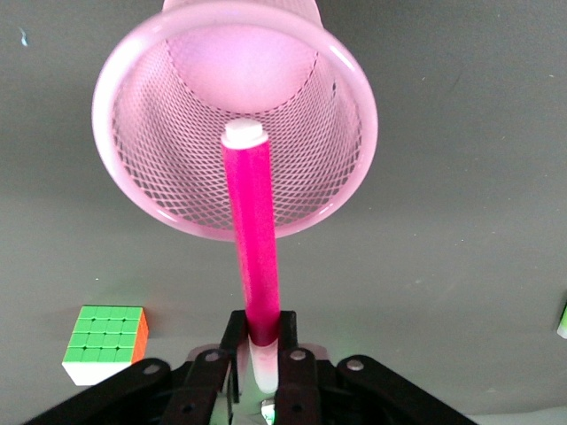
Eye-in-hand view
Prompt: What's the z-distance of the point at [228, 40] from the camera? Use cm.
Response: approximately 17.0 cm

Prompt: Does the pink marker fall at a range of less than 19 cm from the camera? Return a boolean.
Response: true

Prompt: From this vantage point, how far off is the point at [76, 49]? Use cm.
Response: approximately 17.4 cm

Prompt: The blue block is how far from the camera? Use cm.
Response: blue block not found

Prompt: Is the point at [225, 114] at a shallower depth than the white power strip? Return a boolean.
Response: not in view

